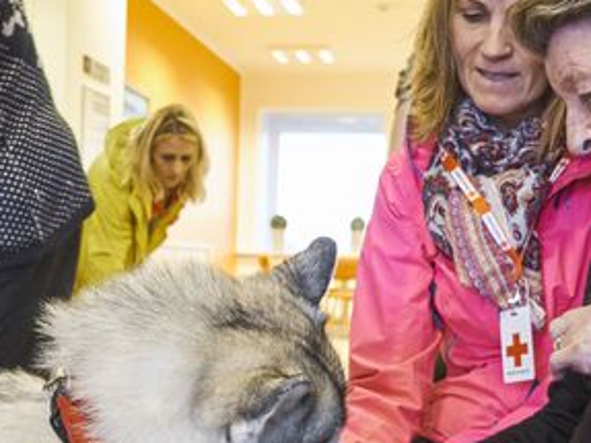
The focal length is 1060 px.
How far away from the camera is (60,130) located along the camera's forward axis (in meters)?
1.99

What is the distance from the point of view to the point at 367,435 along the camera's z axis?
1.73 metres

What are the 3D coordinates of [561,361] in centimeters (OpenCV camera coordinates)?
(32, 17, 128)

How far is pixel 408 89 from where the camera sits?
6.71ft

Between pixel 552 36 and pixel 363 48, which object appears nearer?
pixel 552 36

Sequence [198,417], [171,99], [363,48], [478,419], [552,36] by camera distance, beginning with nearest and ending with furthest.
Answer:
1. [198,417]
2. [552,36]
3. [478,419]
4. [171,99]
5. [363,48]

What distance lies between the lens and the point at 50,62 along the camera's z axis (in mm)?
7235

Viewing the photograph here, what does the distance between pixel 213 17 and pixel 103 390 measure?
11.0 meters

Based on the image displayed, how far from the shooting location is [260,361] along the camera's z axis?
1217 mm

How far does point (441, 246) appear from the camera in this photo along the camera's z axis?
6.01 ft

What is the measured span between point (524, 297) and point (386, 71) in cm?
1425

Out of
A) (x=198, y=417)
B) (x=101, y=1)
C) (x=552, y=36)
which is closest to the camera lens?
(x=198, y=417)

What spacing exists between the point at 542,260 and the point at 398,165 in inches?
12.5

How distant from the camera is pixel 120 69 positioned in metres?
8.39

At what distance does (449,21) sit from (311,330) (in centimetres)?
74

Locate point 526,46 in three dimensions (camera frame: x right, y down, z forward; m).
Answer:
(0.31, -0.24, 1.50)

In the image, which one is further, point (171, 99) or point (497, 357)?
point (171, 99)

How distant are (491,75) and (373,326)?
47cm

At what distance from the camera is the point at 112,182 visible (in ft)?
14.6

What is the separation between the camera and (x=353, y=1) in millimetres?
10889

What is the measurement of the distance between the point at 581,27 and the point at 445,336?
682 mm

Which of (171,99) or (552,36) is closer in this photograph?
(552,36)

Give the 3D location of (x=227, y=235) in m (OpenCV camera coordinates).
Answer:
(-1.02, 0.22, 15.80)
